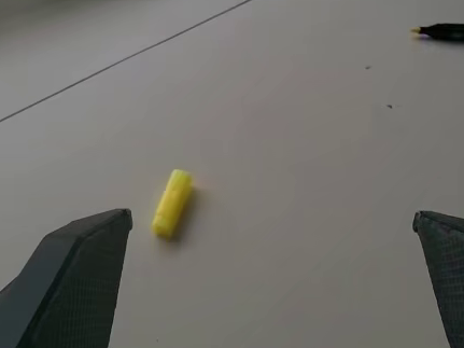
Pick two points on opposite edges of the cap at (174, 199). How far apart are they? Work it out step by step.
Actual span ≈ 3.4 cm
Opposite edges: (159, 235), (186, 172)
Apparent span = √((186 - 159)² + (235 - 172)²) = 69 px
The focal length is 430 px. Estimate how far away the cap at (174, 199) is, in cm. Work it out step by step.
Distance = focal length · actual span / apparent span = 430 · 3.4 / 69 = 21.2 cm
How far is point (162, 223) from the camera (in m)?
0.199
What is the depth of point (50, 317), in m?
0.061
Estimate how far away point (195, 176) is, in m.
0.223
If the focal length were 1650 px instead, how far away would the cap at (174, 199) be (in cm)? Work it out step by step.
Distance = focal length · actual span / apparent span = 1650 · 3.4 / 69 = 81.3 cm
